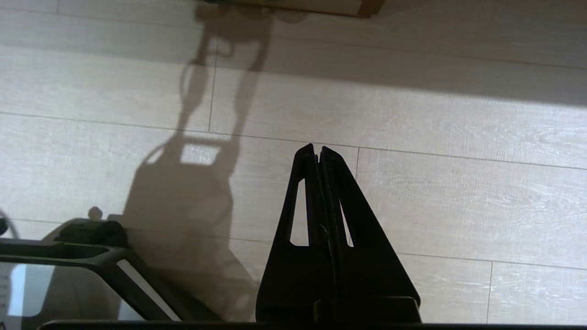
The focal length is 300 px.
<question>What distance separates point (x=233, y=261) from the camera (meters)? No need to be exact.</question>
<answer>Approx. 0.57m</answer>
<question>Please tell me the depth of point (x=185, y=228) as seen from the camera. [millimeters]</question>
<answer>Approx. 564mm</answer>
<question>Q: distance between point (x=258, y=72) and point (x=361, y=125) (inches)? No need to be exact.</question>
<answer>Approx. 9in</answer>
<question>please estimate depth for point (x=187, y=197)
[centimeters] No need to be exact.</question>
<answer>Approx. 56cm</answer>
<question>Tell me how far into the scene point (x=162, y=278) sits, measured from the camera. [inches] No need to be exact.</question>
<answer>Approx. 22in</answer>
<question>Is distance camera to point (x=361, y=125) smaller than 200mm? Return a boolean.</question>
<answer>False</answer>
